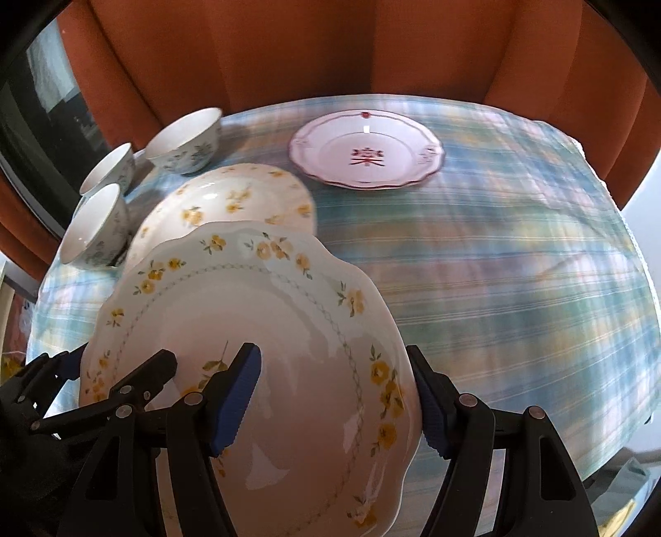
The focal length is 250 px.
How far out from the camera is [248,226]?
136mm

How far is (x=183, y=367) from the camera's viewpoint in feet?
0.426

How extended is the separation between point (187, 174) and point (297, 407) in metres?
0.360

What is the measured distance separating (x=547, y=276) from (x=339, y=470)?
25.8 centimetres

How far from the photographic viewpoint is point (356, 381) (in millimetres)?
104

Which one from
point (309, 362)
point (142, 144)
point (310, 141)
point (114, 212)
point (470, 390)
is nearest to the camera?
point (309, 362)

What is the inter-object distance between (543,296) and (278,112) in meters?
0.465

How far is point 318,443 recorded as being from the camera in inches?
3.94

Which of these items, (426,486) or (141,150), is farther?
(141,150)

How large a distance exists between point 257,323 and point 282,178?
0.157 metres

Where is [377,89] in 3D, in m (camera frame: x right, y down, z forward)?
(0.086, -0.342, 0.347)

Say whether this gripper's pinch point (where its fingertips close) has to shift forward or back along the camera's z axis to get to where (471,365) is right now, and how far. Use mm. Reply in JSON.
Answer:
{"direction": "forward", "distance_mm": 39}

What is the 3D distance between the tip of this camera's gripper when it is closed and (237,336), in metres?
0.052

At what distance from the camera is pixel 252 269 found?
141 millimetres

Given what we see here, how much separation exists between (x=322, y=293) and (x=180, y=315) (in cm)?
9.4

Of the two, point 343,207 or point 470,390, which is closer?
point 470,390

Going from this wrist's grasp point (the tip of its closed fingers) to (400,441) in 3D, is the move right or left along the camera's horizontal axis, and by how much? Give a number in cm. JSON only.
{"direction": "right", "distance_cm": 2.6}

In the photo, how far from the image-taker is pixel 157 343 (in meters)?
0.136

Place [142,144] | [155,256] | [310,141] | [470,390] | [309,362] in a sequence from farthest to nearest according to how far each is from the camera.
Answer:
1. [142,144]
2. [310,141]
3. [470,390]
4. [155,256]
5. [309,362]

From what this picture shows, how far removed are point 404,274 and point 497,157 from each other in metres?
0.264

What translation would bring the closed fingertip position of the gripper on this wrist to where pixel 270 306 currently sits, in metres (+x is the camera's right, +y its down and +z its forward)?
(-0.032, -0.024, 0.005)

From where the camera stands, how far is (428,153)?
9.64 inches

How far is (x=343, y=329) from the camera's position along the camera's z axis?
11.3 cm

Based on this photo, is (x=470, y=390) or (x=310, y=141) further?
(x=310, y=141)

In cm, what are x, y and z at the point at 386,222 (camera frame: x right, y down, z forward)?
(5.5, -5.8, 23.5)

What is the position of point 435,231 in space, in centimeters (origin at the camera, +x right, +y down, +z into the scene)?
(10.2, -4.9, 22.5)

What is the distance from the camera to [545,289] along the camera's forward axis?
0.185 m
